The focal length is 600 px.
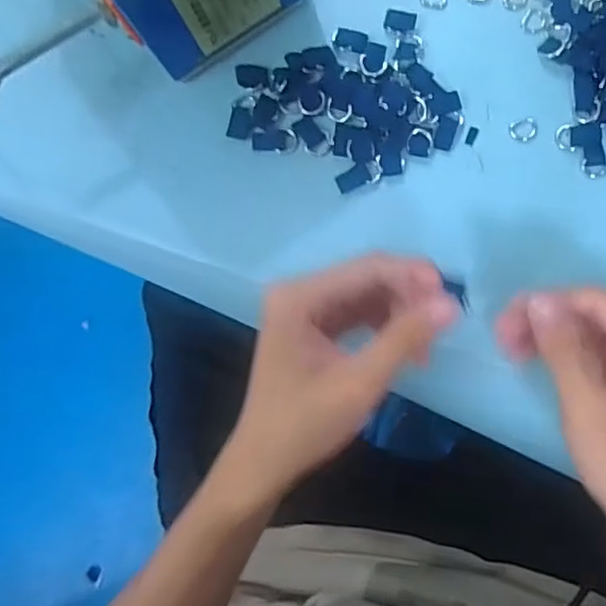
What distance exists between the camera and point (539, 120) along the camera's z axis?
37.5cm

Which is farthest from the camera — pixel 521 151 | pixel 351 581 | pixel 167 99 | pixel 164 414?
pixel 164 414

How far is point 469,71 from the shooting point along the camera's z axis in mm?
386

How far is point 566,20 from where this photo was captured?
0.374m

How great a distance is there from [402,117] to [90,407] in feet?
3.504

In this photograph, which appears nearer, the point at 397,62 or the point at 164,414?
the point at 397,62

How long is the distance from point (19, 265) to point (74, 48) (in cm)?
87.9

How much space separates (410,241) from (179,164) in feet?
0.525

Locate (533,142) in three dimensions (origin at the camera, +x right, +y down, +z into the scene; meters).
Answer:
(0.155, -0.109, 0.376)

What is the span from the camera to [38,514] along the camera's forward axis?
4.193 feet

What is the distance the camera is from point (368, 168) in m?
0.388

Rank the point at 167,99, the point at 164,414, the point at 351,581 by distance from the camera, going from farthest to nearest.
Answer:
the point at 164,414, the point at 351,581, the point at 167,99

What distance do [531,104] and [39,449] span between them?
3.851 ft

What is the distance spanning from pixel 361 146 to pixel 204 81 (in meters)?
0.113

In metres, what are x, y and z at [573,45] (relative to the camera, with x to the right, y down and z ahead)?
(0.183, -0.176, 0.370)

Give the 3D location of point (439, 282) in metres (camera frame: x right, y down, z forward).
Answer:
(0.070, -0.011, 0.296)

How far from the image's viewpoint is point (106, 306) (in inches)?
48.79

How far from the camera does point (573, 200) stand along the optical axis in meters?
0.367

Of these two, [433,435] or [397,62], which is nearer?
[397,62]

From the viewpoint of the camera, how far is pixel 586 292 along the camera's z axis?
0.287 metres

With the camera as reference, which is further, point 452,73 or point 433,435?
point 433,435

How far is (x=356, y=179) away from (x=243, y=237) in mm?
81

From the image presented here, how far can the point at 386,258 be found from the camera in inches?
11.90
